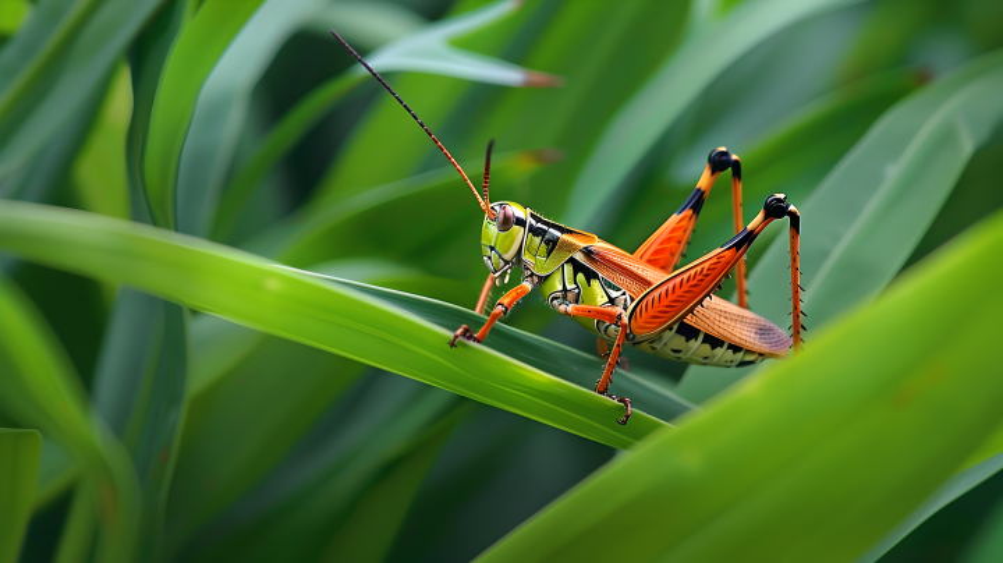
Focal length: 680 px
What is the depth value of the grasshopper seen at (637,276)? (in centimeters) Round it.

Roughly 9 centimeters.

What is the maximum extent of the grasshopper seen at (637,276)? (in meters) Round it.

Roughly 0.07 meters.

